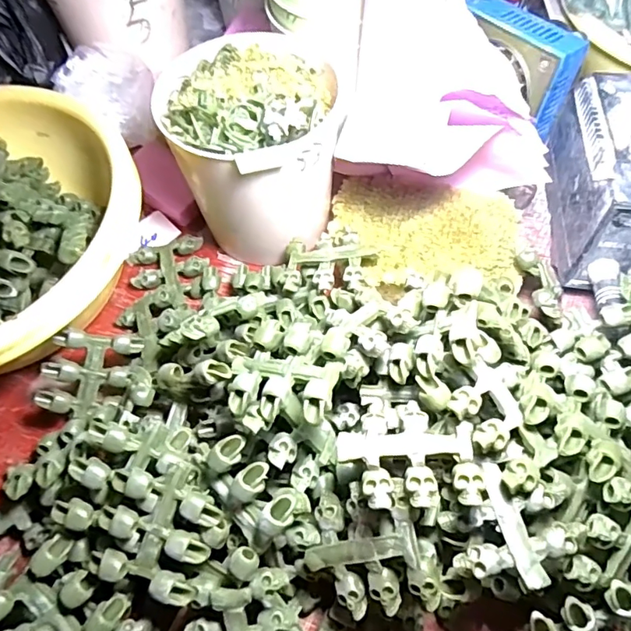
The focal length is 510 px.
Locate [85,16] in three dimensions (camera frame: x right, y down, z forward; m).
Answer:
(-0.178, -0.231, 0.392)

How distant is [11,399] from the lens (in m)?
0.344

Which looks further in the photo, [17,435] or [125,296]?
[125,296]

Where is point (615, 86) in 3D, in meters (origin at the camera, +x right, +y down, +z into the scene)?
(0.211, -0.161, 0.356)

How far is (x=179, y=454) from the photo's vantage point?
276 millimetres

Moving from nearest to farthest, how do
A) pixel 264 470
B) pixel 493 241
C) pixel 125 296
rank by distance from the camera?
1. pixel 264 470
2. pixel 493 241
3. pixel 125 296

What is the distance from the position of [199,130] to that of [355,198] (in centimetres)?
13.1

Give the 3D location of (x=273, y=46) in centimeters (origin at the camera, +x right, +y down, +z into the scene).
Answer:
(-2.7, -17.5, 32.9)

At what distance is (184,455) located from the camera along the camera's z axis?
0.277 meters

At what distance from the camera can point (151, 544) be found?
25.1 centimetres

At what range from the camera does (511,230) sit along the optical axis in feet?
1.168

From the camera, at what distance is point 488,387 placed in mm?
246

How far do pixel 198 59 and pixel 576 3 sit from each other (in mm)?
306

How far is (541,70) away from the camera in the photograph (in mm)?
364

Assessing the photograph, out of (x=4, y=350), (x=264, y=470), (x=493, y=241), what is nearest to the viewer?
(x=264, y=470)

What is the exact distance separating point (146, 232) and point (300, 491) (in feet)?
0.836

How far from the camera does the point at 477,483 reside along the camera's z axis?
217 millimetres

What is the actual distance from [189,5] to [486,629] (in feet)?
1.998

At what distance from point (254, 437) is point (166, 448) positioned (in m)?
0.047

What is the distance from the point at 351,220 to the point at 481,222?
91 millimetres

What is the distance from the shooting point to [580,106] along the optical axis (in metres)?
0.362

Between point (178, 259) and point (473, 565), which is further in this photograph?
point (178, 259)

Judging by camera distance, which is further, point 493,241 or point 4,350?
point 493,241
